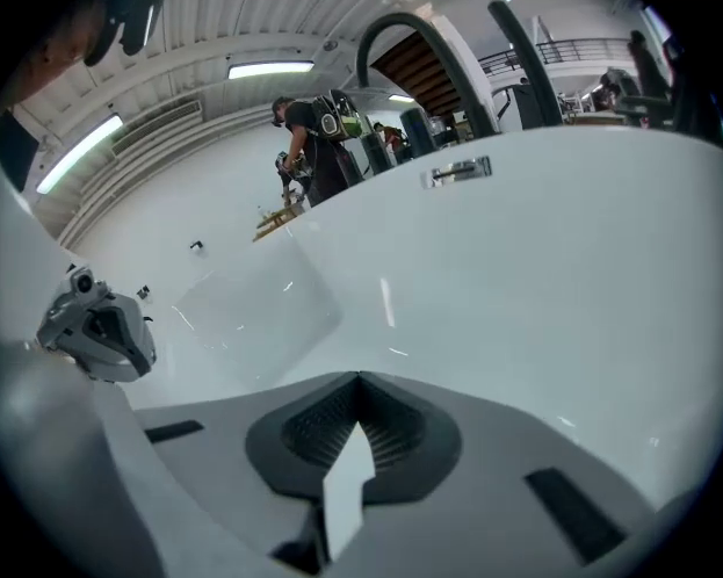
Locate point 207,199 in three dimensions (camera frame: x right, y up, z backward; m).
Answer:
(-2.212, 1.285, -1.865)

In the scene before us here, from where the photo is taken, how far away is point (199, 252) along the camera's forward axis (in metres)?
1.953

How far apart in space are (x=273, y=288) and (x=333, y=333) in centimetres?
29.3

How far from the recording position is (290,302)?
2.189ft

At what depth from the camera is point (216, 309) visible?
1.733 feet

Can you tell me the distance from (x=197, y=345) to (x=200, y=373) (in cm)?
10.1

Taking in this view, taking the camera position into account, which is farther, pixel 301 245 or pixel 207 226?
pixel 207 226

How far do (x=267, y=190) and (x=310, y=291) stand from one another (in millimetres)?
2596

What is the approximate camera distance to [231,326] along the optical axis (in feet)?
1.791

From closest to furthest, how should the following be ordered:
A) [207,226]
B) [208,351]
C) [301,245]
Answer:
[208,351] → [301,245] → [207,226]

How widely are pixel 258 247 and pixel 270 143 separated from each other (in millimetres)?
2869

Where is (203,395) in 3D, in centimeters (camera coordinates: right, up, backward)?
(-56.5, -39.1, -45.3)

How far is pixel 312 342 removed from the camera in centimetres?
65.6

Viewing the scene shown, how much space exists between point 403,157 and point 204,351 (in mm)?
2670

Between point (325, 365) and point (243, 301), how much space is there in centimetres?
38.1

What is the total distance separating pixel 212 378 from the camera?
0.480m

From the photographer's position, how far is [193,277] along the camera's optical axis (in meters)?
1.951

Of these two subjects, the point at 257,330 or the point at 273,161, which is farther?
the point at 273,161

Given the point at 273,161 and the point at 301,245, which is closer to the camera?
the point at 301,245

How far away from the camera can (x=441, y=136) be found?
1461mm

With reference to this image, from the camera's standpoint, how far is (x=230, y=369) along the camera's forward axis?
0.517m

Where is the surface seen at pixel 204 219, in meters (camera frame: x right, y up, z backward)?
(-2.238, 0.979, -1.917)

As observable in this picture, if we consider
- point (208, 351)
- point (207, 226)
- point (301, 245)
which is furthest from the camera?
point (207, 226)
